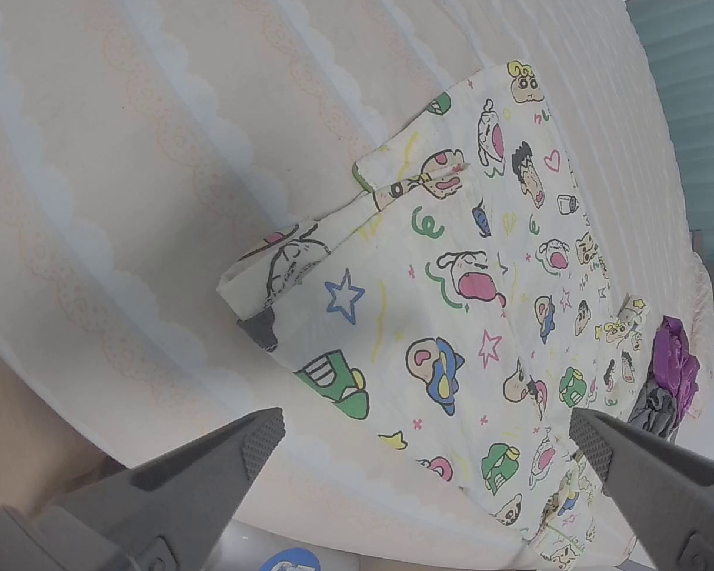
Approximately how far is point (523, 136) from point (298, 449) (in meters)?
0.297

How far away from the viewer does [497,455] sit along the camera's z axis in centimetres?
21.4

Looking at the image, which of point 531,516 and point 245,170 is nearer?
point 245,170

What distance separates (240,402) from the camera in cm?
14.3

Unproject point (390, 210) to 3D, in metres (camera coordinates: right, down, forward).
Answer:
(0.017, -0.041, 0.164)

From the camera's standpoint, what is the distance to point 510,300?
22.4 centimetres

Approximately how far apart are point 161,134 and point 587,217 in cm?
40.9

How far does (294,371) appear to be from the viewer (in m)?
0.140

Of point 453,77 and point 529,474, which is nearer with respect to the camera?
point 453,77

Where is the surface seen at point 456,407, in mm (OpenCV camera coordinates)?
(65, 85, 194)

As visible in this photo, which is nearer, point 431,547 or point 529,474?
point 431,547

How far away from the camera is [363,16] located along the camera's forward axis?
0.160m

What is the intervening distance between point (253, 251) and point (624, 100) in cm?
72.9

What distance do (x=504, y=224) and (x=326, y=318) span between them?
0.163 metres

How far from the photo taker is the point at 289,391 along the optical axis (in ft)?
0.502

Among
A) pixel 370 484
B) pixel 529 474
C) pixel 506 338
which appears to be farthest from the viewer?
pixel 529 474

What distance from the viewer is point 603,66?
1.140ft

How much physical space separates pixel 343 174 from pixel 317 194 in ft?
0.063

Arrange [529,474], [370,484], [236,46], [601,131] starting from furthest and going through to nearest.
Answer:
1. [601,131]
2. [529,474]
3. [370,484]
4. [236,46]

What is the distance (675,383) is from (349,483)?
77.3 centimetres

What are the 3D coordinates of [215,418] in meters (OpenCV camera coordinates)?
(-0.069, 0.063, 0.139)

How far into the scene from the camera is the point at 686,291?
757 mm

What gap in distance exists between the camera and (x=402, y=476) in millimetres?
186
